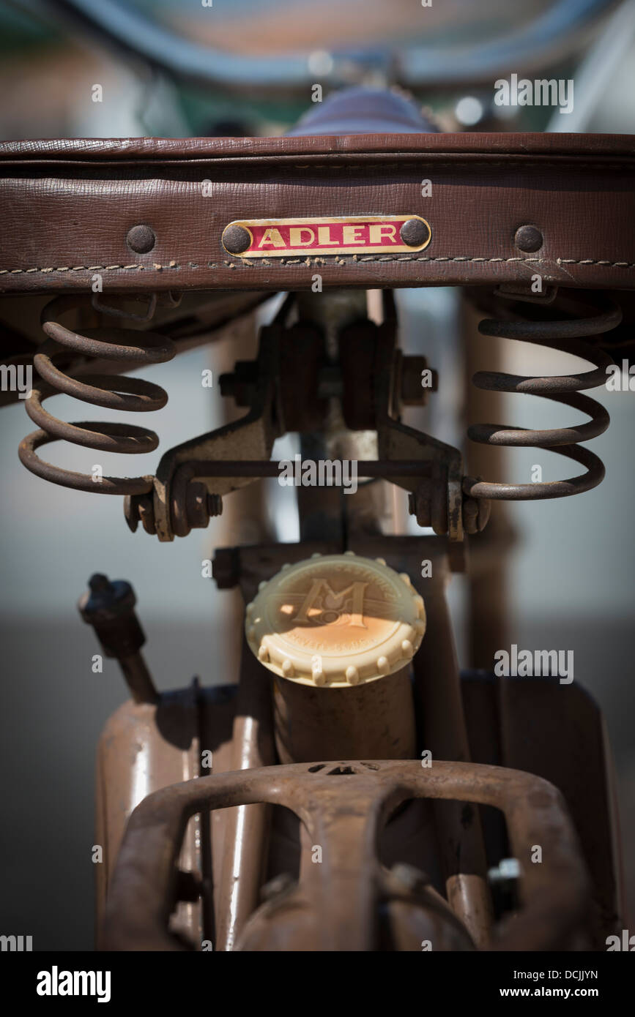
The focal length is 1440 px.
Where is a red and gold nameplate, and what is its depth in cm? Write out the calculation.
Pixel: (326, 236)
Opposite edges: (222, 238), (431, 234)
Span in the image = √((431 - 222)² + (238 - 234)²) = 209 px
Real span ≈ 7.6 cm
Distance = focal length × real span / span in the image = 1440 × 7.6 / 209 = 52.4 cm
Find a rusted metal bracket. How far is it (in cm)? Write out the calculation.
Pixel: (351, 853)
Opposite edges: (119, 862), (575, 849)
Span in the image = √((575 - 119)² + (862 - 849)²) = 456 px
Real span ≈ 14.6 cm
Distance = focal length × real span / span in the image = 1440 × 14.6 / 456 = 46.1 cm
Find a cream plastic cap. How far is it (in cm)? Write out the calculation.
Pixel: (335, 620)
Opposite edges: (245, 626), (425, 614)
Span in the image = √((425 - 245)² + (626 - 614)²) = 180 px
Real span ≈ 7.1 cm
Distance = focal length × real span / span in the image = 1440 × 7.1 / 180 = 56.8 cm
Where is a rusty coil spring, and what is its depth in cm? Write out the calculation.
Pixel: (554, 393)
Opposite edges: (522, 500), (585, 299)
Span in the image = √((585 - 522)² + (500 - 299)²) = 211 px
Real span ≈ 8.2 cm
Distance = focal length × real span / span in the image = 1440 × 8.2 / 211 = 56.0 cm
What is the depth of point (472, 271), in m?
0.521
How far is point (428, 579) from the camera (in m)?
0.638
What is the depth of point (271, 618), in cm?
57.5
